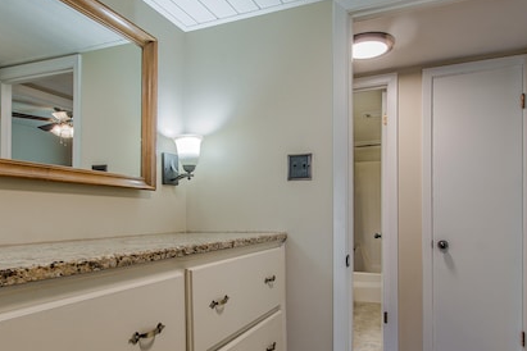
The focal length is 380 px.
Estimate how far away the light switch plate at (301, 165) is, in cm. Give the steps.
Endpoints: (299, 153), (299, 180)
Real size ≈ 12.2 cm
Size in pixels = 180 − 153 = 27 px
Depth = focal length × real size / size in pixels = 380 × 12.2 / 27 = 171.7 cm
